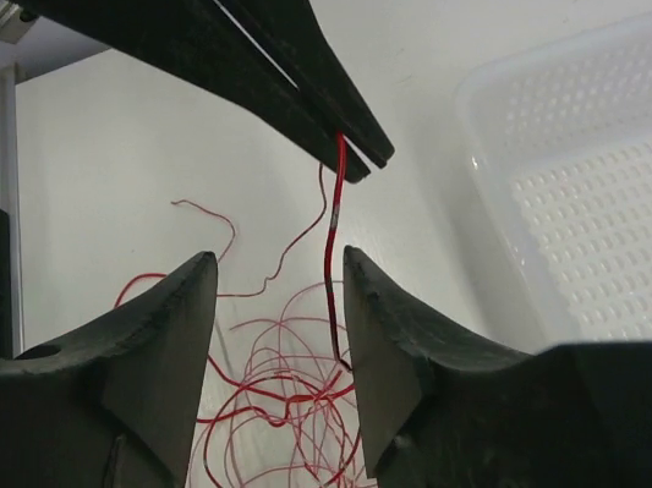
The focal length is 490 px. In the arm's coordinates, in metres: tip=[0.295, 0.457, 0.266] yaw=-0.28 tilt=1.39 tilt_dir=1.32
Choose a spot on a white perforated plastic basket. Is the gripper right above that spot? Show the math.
White perforated plastic basket: pixel (575, 121)
Where the gripper would land: (339, 381)
Offset right in the image ≈ 0.193 m
Offset up in the image ≈ 0.172 m
Image right, in the arm's axes = (cos(yaw), sin(yaw)) = (cos(-0.28), sin(-0.28)) = (0.961, -0.276)
Image up, in the arm's axes = (-sin(yaw), cos(yaw)) = (0.276, 0.961)
Move = offset right × image right + offset up × image up = 0.193 × (0.961, -0.276) + 0.172 × (0.276, 0.961) = (0.233, 0.112) m
Target = tip + move = (0.295, 0.457) + (0.233, 0.112) = (0.528, 0.569) m
Length of the move = √(0.233² + 0.112²) = 0.259 m
Lined up (within 0.02 m)? 0.259 ≥ 0.02, so no
